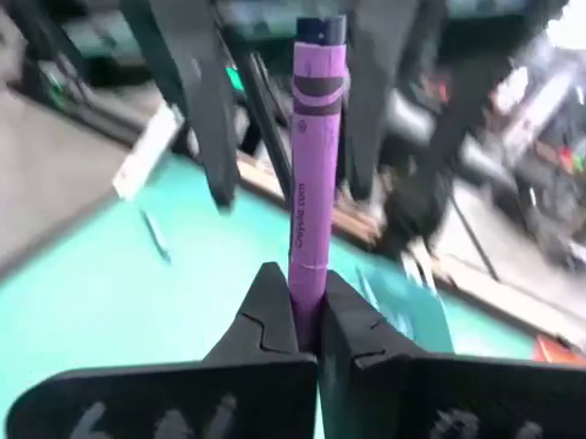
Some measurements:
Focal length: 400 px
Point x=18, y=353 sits 0.278 meters from the camera.
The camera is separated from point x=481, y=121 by 0.515 meters.
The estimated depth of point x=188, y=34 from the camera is 0.128 meters.
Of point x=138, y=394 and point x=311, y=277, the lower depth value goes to point x=138, y=394.
